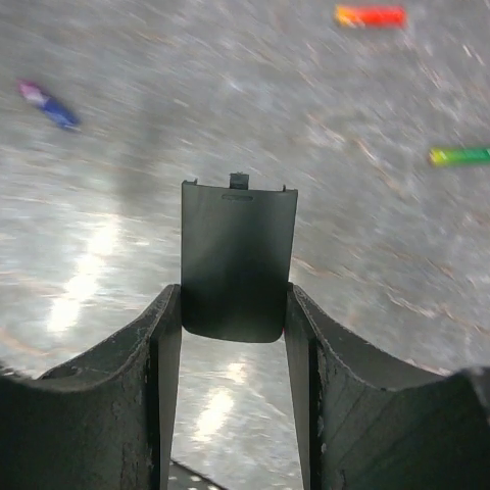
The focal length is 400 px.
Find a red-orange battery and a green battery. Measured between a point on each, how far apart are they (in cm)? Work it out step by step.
Red-orange battery: pixel (371, 15), depth: about 25.1 cm
Green battery: pixel (464, 155), depth: about 25.6 cm
Gap across the image: about 10.8 cm
Depth gap = 25.6 - 25.1 = 0.5 cm
Straight-line distance = sqrt(gap across the image^2 + depth gap^2) = sqrt(10.8^2 + 0.5^2) = 10.8 cm
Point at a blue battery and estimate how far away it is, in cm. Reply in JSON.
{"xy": [47, 105], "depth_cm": 25.9}
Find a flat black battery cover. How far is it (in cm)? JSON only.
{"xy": [238, 260], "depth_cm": 14.0}
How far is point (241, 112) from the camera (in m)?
0.264
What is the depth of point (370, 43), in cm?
26.1
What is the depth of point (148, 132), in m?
0.266
